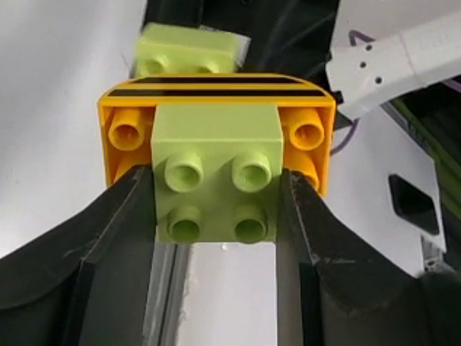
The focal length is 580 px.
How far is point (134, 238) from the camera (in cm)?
12.0
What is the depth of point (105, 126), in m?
0.155
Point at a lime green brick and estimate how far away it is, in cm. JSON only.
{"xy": [216, 151], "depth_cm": 13.8}
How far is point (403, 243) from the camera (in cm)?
91.3
